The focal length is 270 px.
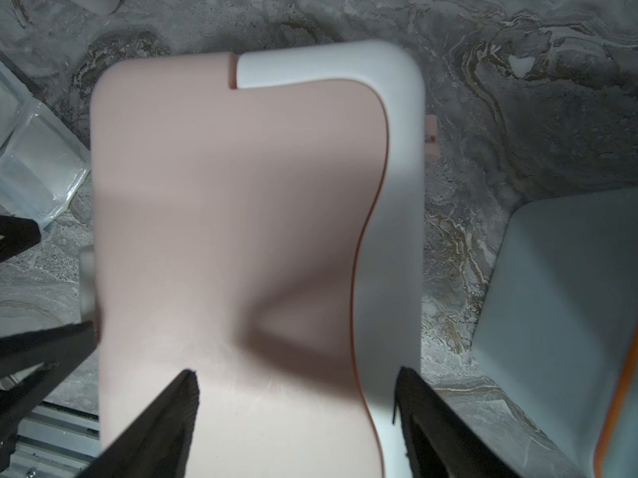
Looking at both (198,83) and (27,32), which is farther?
(27,32)

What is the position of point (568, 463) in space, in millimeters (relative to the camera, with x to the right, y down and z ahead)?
(232, 196, 272)

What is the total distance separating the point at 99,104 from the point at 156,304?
8.9cm

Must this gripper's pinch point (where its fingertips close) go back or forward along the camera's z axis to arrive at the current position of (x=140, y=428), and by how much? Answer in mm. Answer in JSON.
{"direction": "back", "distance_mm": 30}

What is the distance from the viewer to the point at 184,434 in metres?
0.08

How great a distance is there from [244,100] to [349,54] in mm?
46

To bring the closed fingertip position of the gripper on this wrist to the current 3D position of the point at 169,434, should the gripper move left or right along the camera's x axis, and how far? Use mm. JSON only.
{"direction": "left", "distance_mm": 36}

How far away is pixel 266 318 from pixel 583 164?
0.31m

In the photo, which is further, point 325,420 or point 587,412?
point 587,412

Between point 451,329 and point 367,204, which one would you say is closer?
point 367,204

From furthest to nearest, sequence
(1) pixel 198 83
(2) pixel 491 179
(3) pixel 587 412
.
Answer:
(2) pixel 491 179, (3) pixel 587 412, (1) pixel 198 83

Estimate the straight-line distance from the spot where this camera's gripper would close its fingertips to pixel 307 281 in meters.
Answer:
0.04

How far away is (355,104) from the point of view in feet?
0.35

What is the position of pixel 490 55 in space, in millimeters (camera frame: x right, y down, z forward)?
(158, -159, 258)

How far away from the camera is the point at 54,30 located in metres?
0.26

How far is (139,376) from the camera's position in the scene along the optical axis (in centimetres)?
12.1

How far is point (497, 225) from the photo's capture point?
10.36 inches

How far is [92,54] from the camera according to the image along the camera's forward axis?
10.42 inches

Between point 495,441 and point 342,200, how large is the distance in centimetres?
30.0

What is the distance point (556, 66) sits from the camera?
0.843 ft

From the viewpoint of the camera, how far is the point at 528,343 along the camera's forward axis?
0.20 meters

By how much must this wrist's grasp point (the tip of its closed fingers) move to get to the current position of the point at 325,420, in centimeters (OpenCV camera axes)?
(0.9, 2.4, 2.0)

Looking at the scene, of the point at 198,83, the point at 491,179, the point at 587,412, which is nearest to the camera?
the point at 198,83

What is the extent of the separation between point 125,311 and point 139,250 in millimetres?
29

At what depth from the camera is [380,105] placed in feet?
0.35

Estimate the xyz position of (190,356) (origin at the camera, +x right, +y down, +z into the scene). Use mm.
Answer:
(-59, 50, 119)

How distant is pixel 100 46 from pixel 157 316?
0.31 metres
